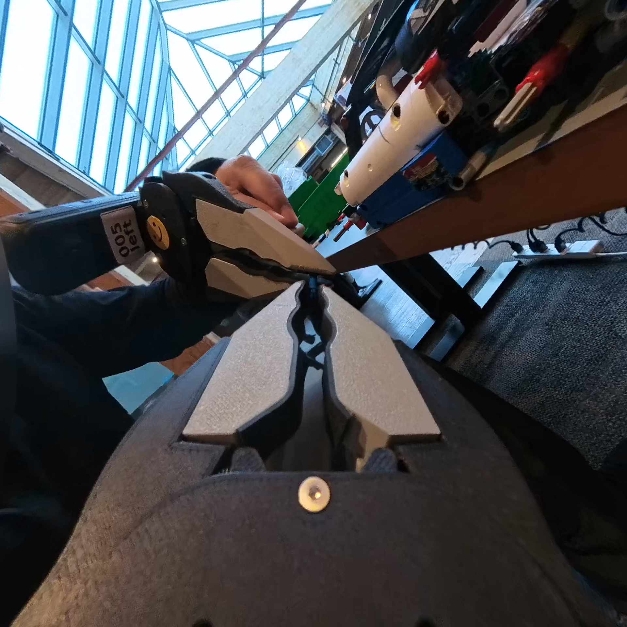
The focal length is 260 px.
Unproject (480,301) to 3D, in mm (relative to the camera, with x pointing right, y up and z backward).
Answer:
(669, 48, -1055)

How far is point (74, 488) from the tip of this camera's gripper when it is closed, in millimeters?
289

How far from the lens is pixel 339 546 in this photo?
4.3 cm

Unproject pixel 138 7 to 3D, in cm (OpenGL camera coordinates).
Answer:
(-327.4, 572.6, -492.6)

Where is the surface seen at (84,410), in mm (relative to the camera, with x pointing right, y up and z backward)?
(-243, -104, -280)

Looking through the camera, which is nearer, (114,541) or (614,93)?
(114,541)

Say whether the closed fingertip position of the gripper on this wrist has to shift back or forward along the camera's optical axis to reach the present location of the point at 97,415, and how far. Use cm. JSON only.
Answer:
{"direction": "forward", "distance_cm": 13.7}

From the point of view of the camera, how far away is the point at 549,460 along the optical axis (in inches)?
14.64

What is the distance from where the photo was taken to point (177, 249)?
0.20 metres

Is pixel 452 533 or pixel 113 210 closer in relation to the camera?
pixel 452 533

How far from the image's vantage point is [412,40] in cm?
10.2

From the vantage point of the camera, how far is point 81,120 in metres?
4.26

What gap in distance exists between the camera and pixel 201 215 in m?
0.17

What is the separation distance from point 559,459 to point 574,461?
0.03m

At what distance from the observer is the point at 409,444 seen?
6.3 centimetres

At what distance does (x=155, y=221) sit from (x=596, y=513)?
63.0cm

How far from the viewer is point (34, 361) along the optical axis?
0.884 feet

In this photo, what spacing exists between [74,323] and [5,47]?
5217 mm

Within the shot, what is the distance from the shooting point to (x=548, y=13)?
0.266 ft

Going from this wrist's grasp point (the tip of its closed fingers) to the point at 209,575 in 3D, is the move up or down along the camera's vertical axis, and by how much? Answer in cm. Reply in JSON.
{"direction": "down", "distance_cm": 5.4}

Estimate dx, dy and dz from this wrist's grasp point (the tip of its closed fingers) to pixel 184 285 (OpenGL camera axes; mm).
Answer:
(-103, 9, -58)

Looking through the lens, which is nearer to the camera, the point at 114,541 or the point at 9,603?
the point at 114,541

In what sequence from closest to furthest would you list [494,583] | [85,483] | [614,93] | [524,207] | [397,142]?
1. [494,583]
2. [614,93]
3. [524,207]
4. [397,142]
5. [85,483]

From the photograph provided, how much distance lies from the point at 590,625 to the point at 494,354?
101.7cm

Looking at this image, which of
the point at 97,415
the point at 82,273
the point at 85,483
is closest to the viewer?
the point at 82,273

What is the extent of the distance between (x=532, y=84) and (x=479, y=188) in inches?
1.50

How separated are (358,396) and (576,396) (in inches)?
33.23
